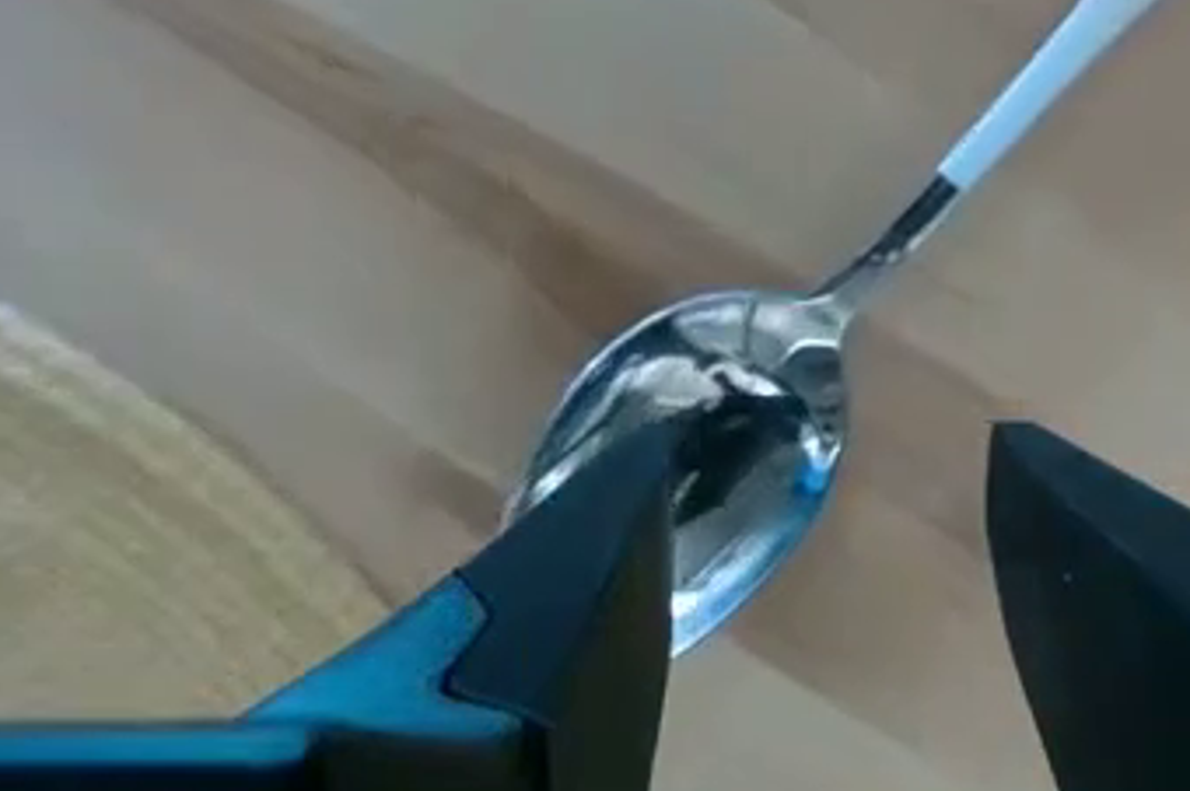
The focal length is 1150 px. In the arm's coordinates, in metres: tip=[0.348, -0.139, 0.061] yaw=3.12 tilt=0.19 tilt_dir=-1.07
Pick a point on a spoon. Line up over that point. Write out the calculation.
Spoon: at (722, 439)
Where the gripper would land: (854, 330)
Error right in the image ≈ -0.019 m
Error up in the image ≈ -0.014 m
Image right, in the arm's axes = (cos(yaw), sin(yaw)) = (cos(3.12), sin(3.12)) = (-1.000, 0.022)
Image up, in the arm's axes = (-sin(yaw), cos(yaw)) = (-0.022, -1.000)
Move = error right × image right + error up × image up = -0.019 × (-1.000, 0.022) + (-0.014) × (-0.022, -1.000) = (0.019, 0.014) m
Target = tip + move = (0.348, -0.139) + (0.019, 0.014) = (0.367, -0.125) m
Distance to move = √(0.019² + 0.014²) = 0.024 m
Lined up before moving (within 0.02 m)? 0.024 ≥ 0.02, so no
